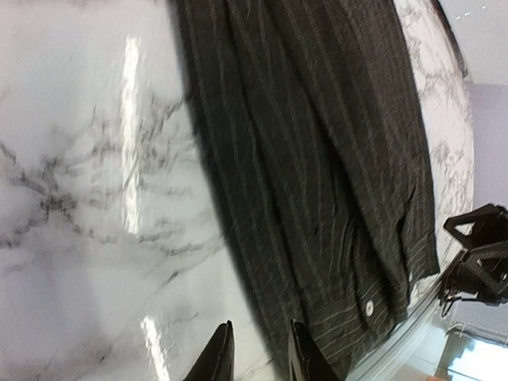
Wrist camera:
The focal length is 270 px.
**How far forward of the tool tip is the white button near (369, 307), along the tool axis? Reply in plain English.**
Ignoring sideways offset, the white button near (369, 307) is ahead of the fingertips along the gripper's pointing direction by 73 mm.

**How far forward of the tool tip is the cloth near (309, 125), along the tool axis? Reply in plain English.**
Ignoring sideways offset, the cloth near (309, 125) is ahead of the fingertips along the gripper's pointing direction by 80 mm.

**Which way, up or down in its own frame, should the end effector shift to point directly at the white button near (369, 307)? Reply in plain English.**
In the gripper's frame, pointing straight at the white button near (369, 307) requires the gripper to move down.

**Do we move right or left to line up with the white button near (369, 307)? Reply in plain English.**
Relative to the gripper, the white button near (369, 307) is on the right.

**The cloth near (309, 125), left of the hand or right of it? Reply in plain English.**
Relative to the end effector, the cloth near (309, 125) falls on the right.

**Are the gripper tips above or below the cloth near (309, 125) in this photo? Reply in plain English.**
In the photo, the gripper tips are below the cloth near (309, 125).

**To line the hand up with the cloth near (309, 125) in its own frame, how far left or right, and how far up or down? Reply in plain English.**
To line the gripper up with the cloth near (309, 125) in its own frame, it should move 26 mm to the right and 64 mm up.

